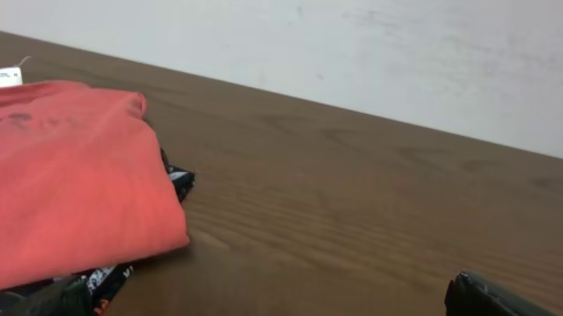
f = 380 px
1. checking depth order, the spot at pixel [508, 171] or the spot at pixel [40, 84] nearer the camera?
the spot at pixel [40, 84]
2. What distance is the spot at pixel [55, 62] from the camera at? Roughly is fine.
21 in
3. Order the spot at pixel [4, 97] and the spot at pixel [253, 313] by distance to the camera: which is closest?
the spot at pixel [253, 313]
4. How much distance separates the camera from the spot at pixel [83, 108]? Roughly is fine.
13 in
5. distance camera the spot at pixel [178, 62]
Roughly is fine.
24 in
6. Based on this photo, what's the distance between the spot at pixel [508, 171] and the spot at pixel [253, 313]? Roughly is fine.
18 in
